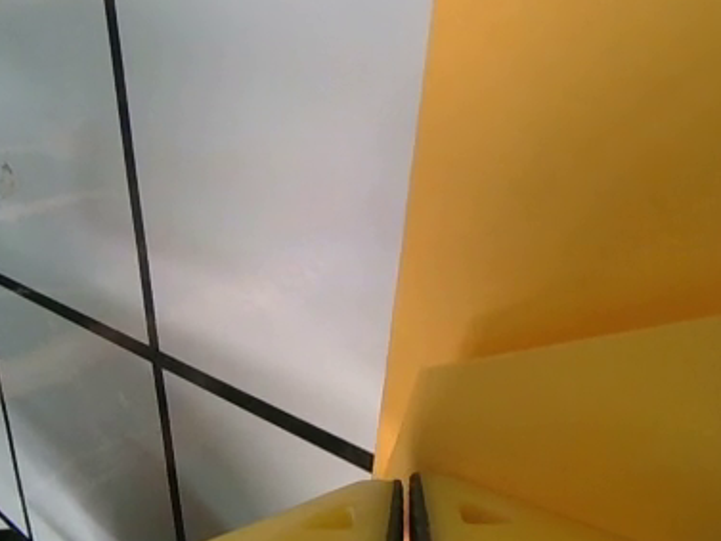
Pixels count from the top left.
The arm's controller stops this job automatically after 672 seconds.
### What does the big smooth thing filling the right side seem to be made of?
It looks like a smooth, matte sheet material, perhaps card or paper, though it's hard to be certain.

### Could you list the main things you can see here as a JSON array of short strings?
["pale shiny surface with dark lines", "smooth yellow-orange object", "pale yellow gripper fingers with dark tips"]

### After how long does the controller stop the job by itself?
It stops the job after 672 seconds.

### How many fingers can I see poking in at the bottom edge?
There are two fingers at the bottom edge.

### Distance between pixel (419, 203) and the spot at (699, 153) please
3.3 cm

